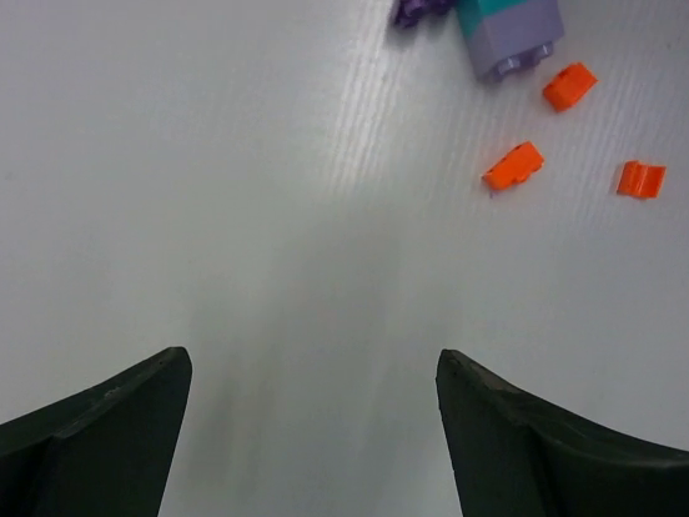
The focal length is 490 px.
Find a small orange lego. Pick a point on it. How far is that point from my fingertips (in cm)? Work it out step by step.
Where the fingertips would meet: at (311, 360), depth ≈ 14.9 cm
Small orange lego: at (574, 80), depth ≈ 22.8 cm
Ahead = object depth - fingertip depth = 22.8 - 14.9 = 7.9 cm
Right of the fingertips ≈ 12.1 cm
Down from the fingertips ≈ -12.3 cm
Straight-line distance = √(ahead² + right² + down²) = √(7.9² + 12.1² + (-12.3)²) = 19.0 cm
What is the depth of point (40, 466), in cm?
7.6
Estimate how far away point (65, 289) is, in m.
0.27
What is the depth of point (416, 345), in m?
0.27
